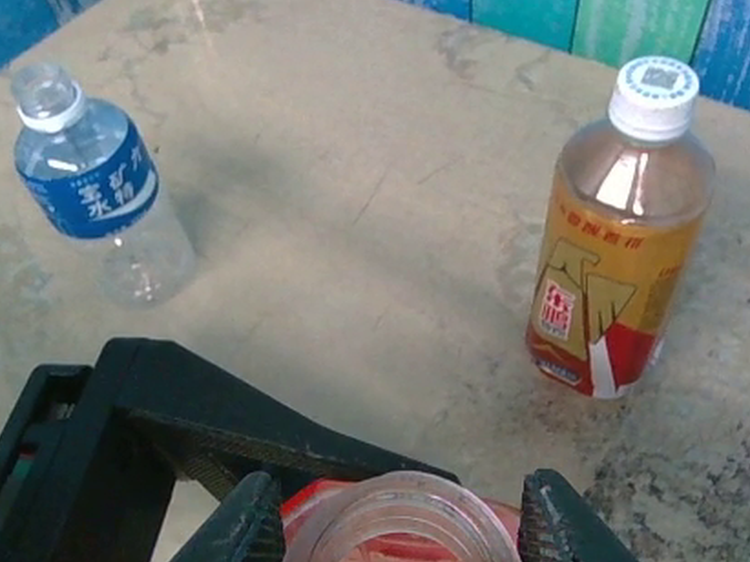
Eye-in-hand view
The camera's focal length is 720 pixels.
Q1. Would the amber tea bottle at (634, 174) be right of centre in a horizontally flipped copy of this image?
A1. No.

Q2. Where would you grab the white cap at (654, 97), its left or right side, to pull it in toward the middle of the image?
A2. Left.

